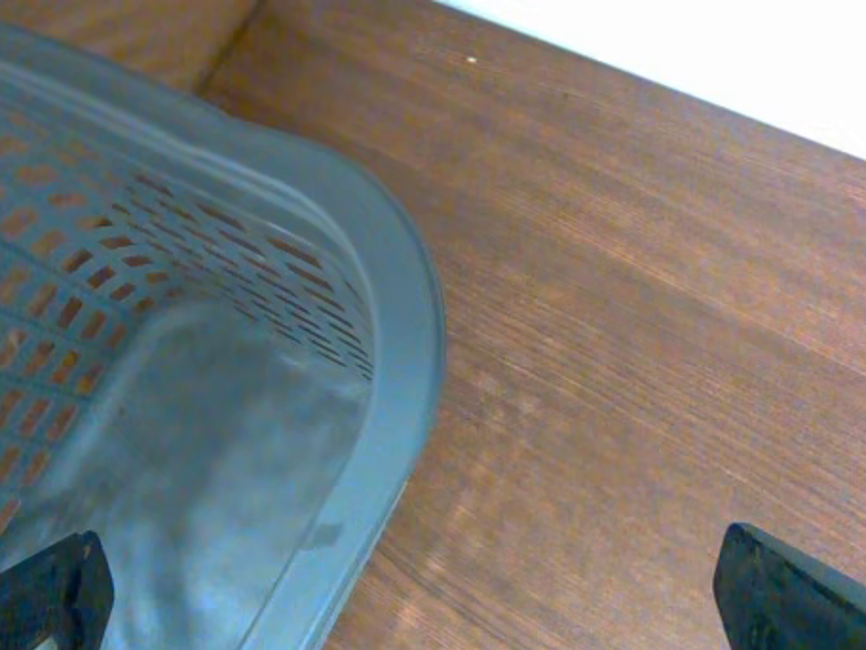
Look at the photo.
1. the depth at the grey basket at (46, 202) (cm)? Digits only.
32.9
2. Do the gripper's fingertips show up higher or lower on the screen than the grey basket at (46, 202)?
lower
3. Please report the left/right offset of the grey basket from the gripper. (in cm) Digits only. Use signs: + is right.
-20.0
